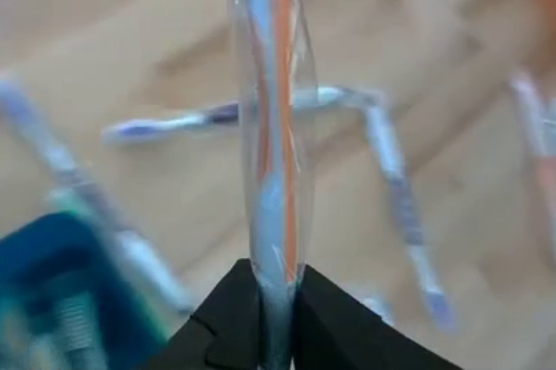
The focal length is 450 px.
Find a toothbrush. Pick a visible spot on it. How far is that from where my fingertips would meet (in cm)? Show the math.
Where the fingertips would meet: pixel (272, 281), depth ~ 11.0 cm
Toothbrush: pixel (382, 134), depth ~ 34.1 cm
Forward = object depth - fingertip depth = 34.1 - 11.0 = 23.1 cm
Right of the fingertips ~ 10.5 cm
Down from the fingertips ~ -7.1 cm
Distance = sqrt(forward**2 + right**2 + down**2) = sqrt(23.1**2 + 10.5**2 + (-7.1)**2) = 26.3 cm
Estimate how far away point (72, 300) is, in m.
0.25
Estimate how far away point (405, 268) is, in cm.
33.4
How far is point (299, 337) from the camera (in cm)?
8.8
